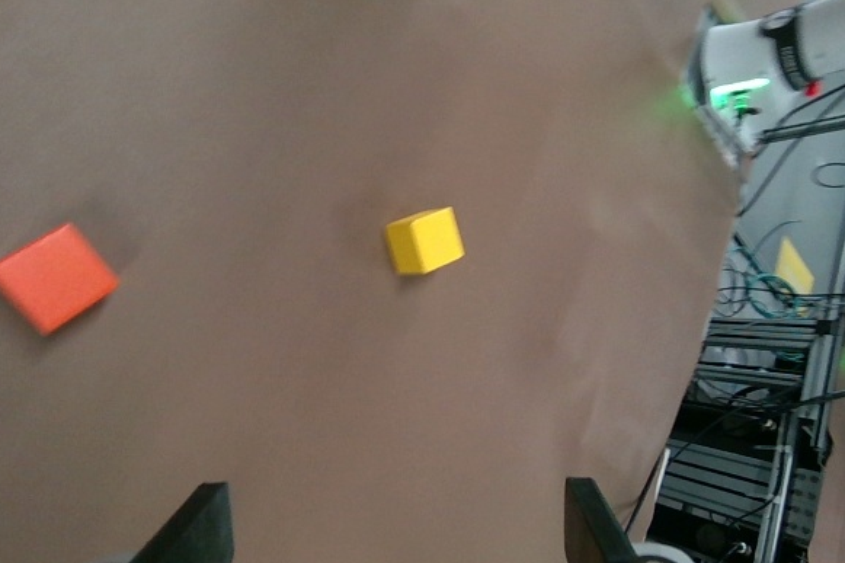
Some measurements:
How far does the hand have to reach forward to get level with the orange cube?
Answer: 194 mm
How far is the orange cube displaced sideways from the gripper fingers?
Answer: 234 mm left
